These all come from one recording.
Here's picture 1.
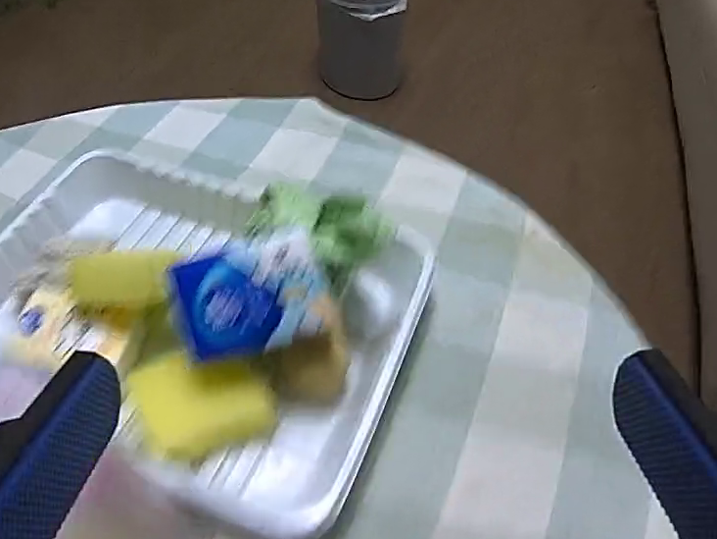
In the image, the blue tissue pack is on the left.
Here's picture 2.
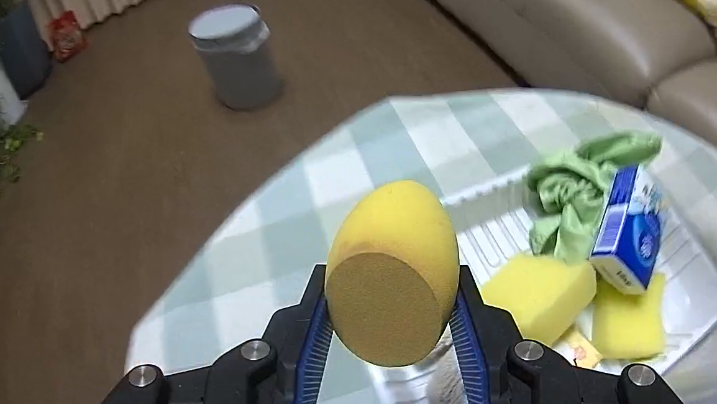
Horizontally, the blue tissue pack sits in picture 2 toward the right.
